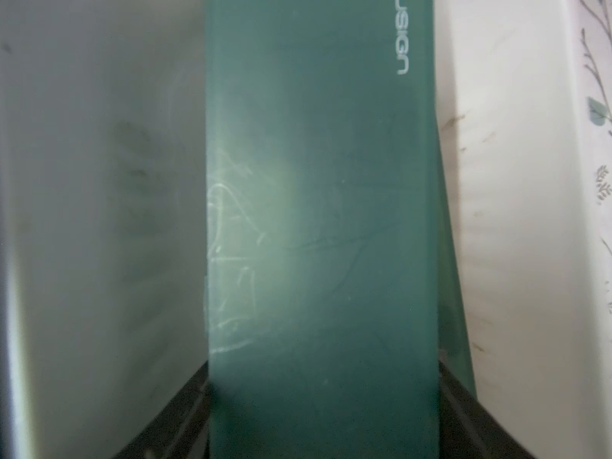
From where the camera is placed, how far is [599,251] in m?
0.16

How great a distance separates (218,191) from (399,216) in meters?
0.05

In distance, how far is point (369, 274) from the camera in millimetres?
77

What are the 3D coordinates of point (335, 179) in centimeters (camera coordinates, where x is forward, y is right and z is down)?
(7.5, 0.9, -1.4)

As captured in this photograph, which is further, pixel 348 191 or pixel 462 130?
pixel 462 130

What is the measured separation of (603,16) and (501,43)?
0.14 meters

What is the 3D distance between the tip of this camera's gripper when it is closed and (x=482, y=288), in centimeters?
10.0

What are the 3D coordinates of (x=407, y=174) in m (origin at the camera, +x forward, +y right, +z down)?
(0.074, 0.030, -0.015)

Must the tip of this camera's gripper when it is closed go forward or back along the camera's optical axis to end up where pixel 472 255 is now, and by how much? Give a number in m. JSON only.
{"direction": "forward", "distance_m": 0.037}

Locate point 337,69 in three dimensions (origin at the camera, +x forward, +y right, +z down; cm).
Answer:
(7.4, 0.9, -4.4)

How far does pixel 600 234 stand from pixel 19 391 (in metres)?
0.28

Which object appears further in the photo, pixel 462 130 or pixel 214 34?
pixel 462 130

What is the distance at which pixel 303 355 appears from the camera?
8.0 cm

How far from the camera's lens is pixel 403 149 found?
0.241ft

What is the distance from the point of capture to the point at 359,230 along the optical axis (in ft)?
0.25

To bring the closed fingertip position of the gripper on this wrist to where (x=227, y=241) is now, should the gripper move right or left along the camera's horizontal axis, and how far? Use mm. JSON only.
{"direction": "left", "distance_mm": 31}

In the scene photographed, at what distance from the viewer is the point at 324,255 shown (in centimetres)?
7.7

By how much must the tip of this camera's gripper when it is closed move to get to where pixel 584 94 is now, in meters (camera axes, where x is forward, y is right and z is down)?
(0.061, 0.180, -0.133)

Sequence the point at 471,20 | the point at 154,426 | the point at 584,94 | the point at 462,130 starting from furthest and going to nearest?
the point at 584,94, the point at 462,130, the point at 471,20, the point at 154,426

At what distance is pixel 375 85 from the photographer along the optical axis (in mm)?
73

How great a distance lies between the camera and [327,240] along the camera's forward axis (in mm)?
77

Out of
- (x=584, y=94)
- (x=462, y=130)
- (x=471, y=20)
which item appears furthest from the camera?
(x=584, y=94)

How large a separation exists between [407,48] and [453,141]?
0.08 metres

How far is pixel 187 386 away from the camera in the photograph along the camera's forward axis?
0.08 m

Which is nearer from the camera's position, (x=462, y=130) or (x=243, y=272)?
(x=243, y=272)

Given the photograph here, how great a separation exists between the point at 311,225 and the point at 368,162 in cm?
2.4
